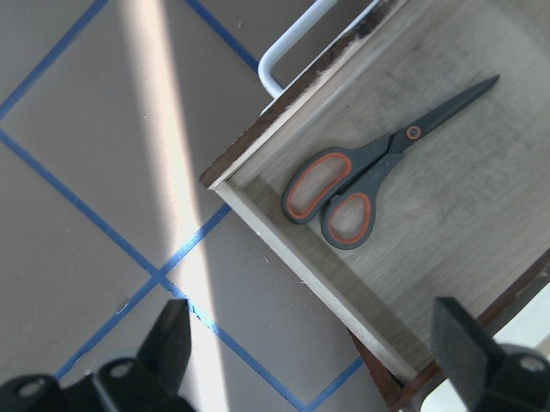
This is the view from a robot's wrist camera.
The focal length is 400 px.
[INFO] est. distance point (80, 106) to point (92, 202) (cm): 10.0
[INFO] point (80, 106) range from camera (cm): 41.2
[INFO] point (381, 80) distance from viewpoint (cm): 31.5
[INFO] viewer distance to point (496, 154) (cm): 31.5
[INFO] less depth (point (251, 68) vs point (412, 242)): point (412, 242)
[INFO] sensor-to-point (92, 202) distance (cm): 42.6
